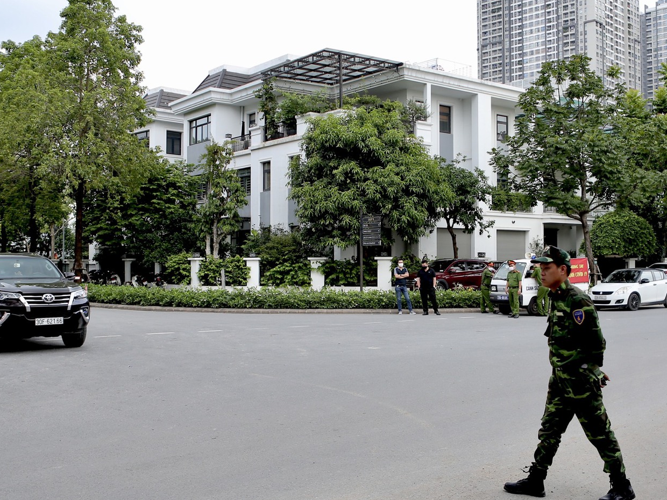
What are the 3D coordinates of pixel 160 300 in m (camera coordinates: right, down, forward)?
(-5.81, 1.72, 24.78)

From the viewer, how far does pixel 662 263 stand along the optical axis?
38318mm

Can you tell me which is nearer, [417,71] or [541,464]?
[541,464]

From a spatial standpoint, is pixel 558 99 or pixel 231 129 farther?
pixel 231 129

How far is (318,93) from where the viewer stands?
37071 millimetres

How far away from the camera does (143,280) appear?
1569 inches

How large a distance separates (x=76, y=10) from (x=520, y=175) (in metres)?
18.7

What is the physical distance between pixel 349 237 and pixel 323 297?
6224mm

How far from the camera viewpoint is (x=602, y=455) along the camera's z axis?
452 centimetres

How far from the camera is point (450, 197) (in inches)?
1169

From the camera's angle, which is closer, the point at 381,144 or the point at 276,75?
the point at 381,144

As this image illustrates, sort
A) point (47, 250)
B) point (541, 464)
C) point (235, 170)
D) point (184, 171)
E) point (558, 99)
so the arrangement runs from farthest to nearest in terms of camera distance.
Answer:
point (47, 250) > point (184, 171) > point (235, 170) > point (558, 99) > point (541, 464)

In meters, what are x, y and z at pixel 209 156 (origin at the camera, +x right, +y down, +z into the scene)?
(-5.56, -4.24, 32.88)

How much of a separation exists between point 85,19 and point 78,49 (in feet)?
3.92

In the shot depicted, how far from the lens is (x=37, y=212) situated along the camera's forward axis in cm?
3747

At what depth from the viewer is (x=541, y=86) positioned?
93.8ft

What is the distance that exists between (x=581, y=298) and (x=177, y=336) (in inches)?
479

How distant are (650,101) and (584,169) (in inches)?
292

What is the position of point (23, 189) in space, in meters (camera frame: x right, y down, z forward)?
(-13.96, -2.76, 33.73)

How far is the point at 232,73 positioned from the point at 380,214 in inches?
918

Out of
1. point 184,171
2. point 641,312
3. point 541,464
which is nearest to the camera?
point 541,464

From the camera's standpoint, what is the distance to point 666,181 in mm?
28612

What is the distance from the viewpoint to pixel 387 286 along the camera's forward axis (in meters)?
26.7
